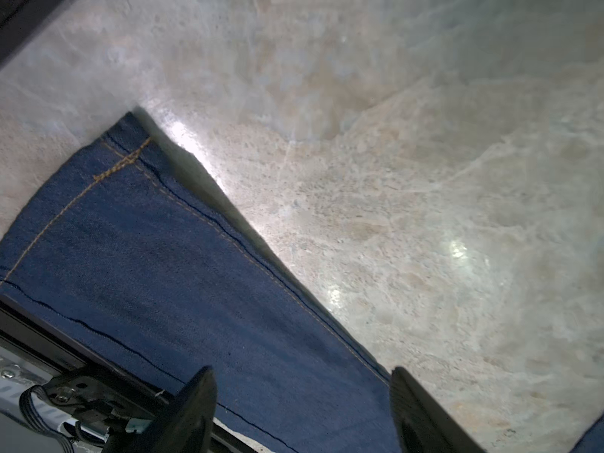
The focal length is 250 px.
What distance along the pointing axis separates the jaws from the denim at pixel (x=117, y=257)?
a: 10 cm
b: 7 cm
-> b
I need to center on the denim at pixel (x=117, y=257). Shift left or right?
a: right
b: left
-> b
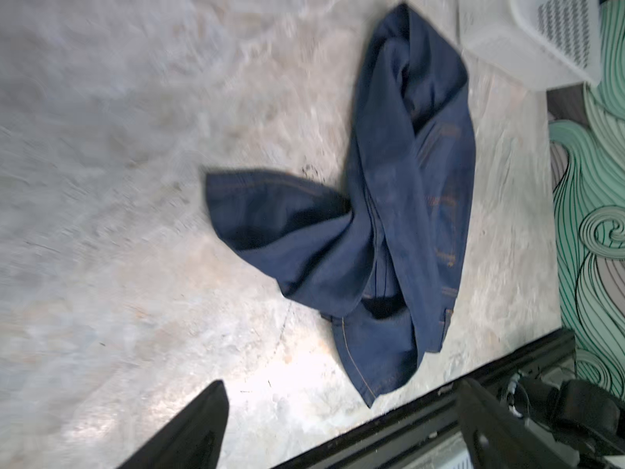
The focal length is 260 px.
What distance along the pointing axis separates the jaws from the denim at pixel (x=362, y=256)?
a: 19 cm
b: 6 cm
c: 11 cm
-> a
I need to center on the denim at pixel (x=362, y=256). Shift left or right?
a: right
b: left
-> a
